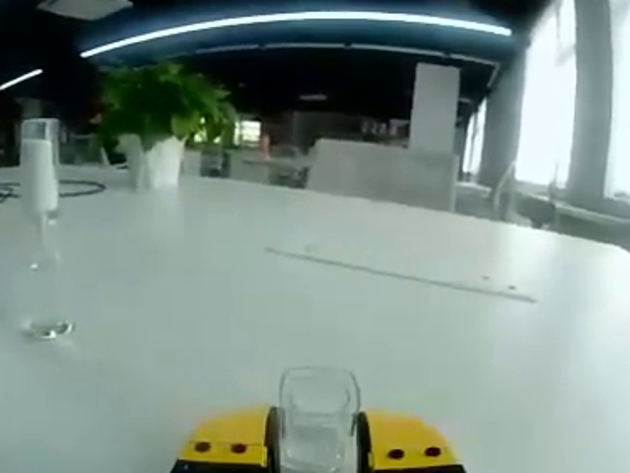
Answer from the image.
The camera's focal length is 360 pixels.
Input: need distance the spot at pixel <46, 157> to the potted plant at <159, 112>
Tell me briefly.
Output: Roughly 0.625 m in a straight line.
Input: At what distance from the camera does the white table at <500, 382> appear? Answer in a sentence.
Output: It's roughly 0.174 m from the lens.
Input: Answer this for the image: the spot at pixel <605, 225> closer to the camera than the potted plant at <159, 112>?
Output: no
